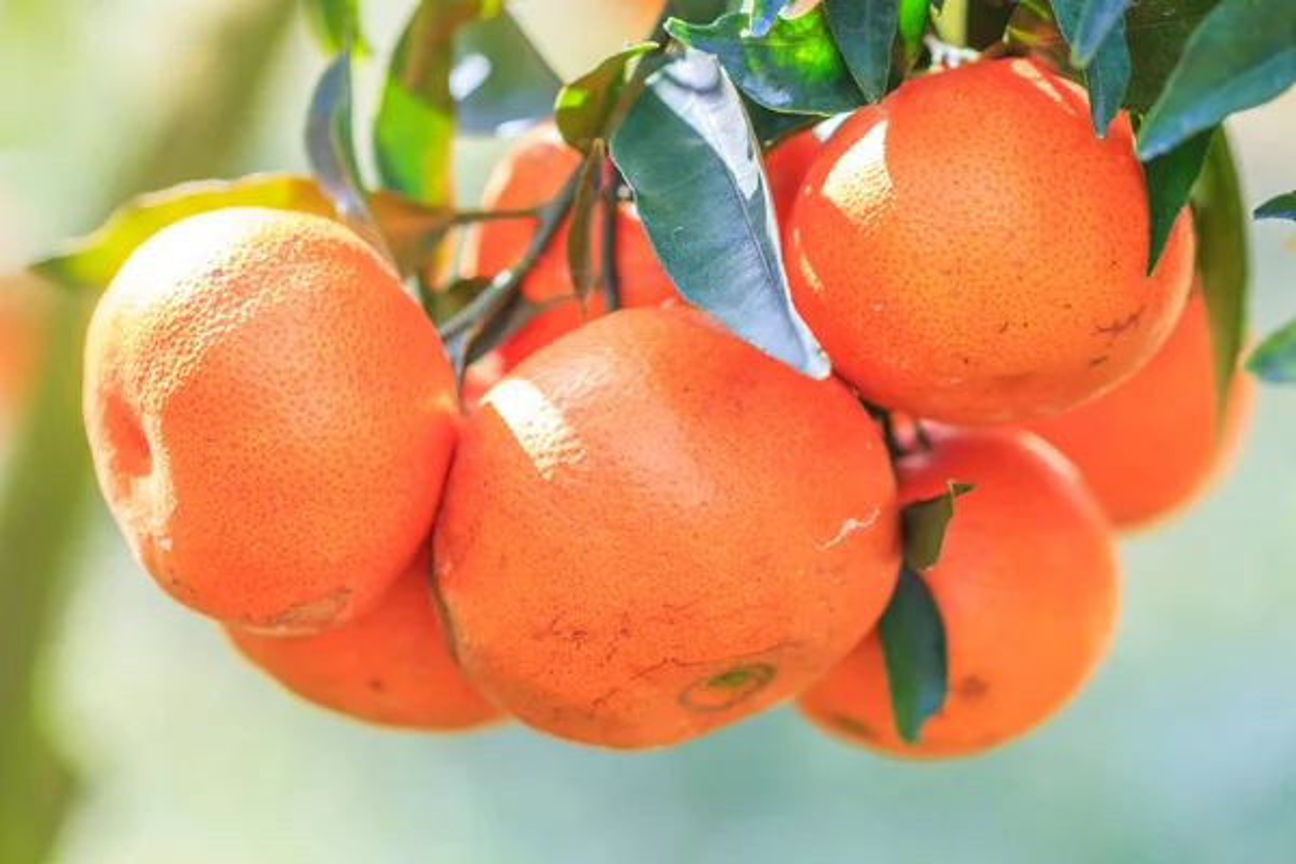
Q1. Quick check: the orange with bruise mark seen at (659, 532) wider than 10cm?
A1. No.

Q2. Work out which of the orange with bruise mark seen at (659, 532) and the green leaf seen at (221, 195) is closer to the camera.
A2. The orange with bruise mark.

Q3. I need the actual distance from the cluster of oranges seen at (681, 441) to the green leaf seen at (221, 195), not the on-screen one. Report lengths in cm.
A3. 11.5cm.

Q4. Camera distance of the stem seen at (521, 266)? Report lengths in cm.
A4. 43.8cm.

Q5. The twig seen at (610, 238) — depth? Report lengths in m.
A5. 0.428m.

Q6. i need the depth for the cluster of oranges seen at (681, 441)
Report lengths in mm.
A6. 387mm.

